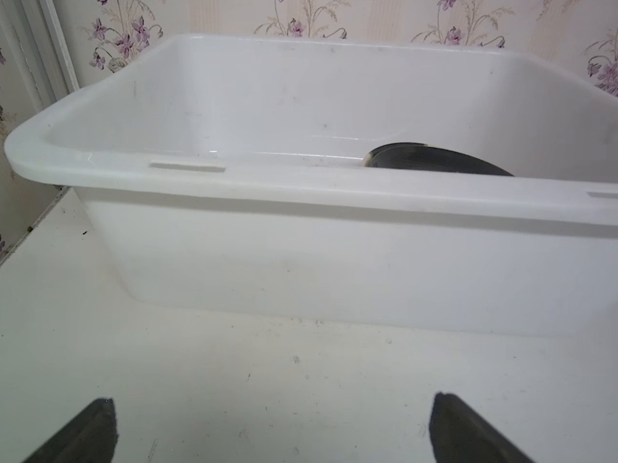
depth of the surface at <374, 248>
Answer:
19.6cm
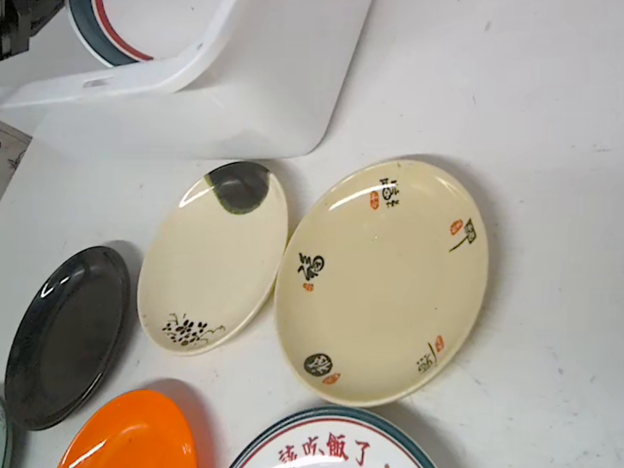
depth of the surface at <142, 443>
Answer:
43.2cm
